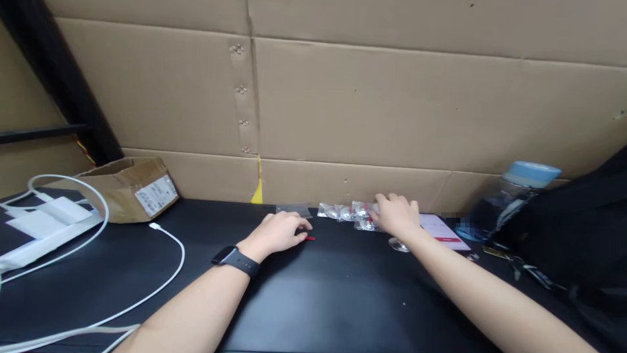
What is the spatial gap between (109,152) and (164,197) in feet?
0.56

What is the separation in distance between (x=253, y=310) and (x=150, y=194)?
38.5 centimetres

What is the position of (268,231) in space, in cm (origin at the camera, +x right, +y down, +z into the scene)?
(-7.5, 12.2, 33.0)

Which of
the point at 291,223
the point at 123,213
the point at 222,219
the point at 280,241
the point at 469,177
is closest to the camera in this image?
the point at 280,241

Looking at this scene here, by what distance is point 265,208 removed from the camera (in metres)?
0.59

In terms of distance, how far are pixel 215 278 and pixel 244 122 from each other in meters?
0.38

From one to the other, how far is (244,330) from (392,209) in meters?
0.36

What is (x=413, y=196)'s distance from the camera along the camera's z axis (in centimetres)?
54.9

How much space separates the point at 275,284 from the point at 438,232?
42.2 centimetres

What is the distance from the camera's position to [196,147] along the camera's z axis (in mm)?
480

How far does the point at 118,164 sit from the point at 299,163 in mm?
394

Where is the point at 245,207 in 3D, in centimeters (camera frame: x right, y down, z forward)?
(-19.8, 11.8, 58.3)

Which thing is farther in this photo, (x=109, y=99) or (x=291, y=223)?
(x=109, y=99)

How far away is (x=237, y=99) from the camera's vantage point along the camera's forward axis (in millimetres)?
422

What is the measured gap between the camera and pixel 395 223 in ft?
1.28

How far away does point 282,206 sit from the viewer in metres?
0.53

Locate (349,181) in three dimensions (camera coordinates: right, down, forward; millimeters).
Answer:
(92, 18, 528)

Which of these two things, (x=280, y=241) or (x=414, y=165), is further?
(x=414, y=165)

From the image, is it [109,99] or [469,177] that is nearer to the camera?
[109,99]

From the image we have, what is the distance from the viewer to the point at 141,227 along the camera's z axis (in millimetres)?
424

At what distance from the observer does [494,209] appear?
468 mm

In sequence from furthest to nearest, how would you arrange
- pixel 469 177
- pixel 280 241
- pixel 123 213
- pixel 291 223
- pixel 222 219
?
pixel 222 219 > pixel 469 177 > pixel 123 213 > pixel 291 223 > pixel 280 241

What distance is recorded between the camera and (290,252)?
0.40 meters
